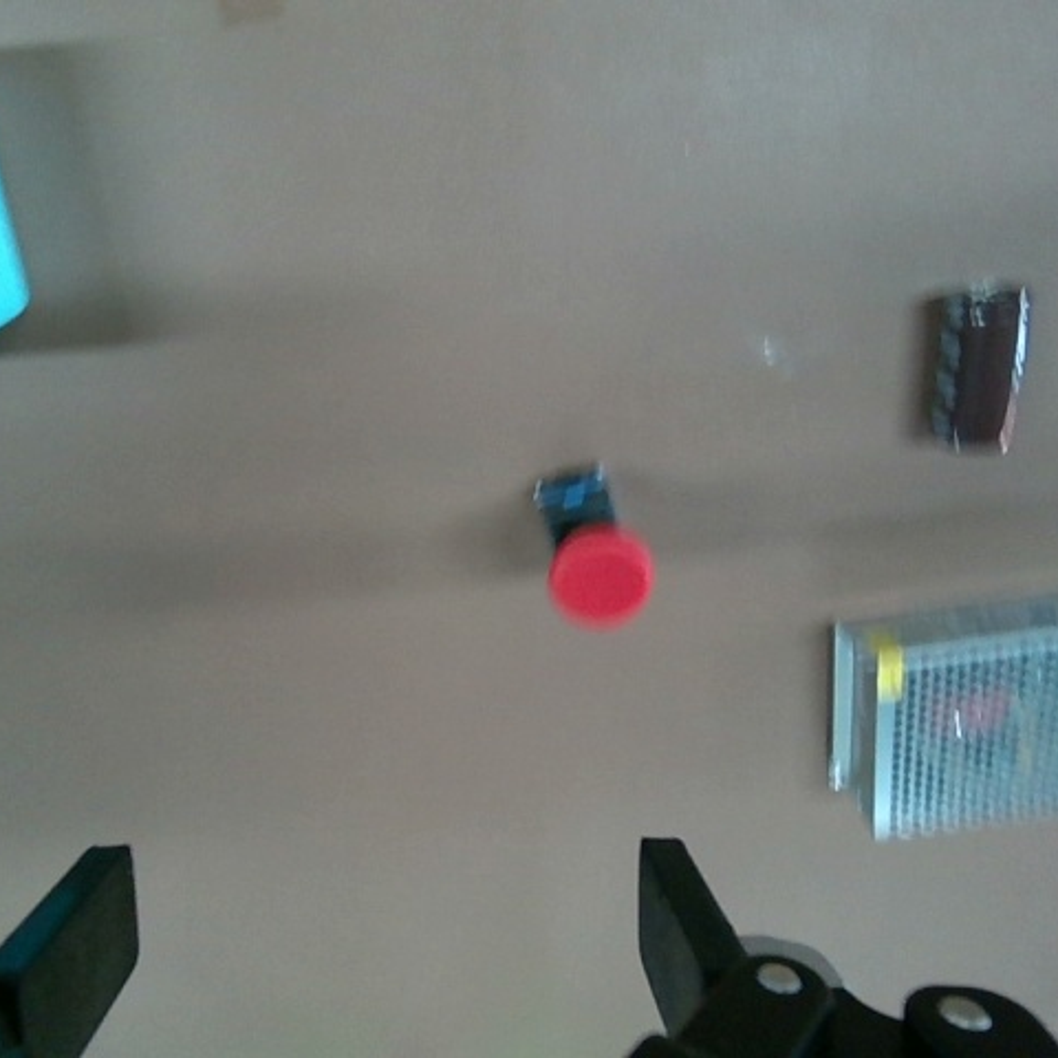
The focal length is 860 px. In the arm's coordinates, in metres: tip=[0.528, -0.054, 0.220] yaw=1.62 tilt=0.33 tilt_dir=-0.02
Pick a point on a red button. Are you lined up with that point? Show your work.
Red button: pixel (602, 567)
Spot straight below the gripper: (432, 467)
Gap right in the image ≈ 0.063 m
Gap up in the image ≈ -0.012 m
Image right, in the arm's axes = (cos(yaw), sin(yaw)) = (cos(1.62), sin(1.62)) = (-0.049, 0.999)
Image up, in the arm's axes = (-sin(yaw), cos(yaw)) = (-0.999, -0.049)
Move = gap right · image right + gap up · image up = 0.063 · (-0.049, 0.999) + (-0.012) · (-0.999, -0.049) = (0.009, 0.064) m
New position = tip + move = (0.528, -0.054) + (0.009, 0.064) = (0.537, 0.010) m
Distance to move = √(0.009² + 0.064²) = 0.065 m
Lined up (within 0.02 m)? 0.065 ≥ 0.02, so no
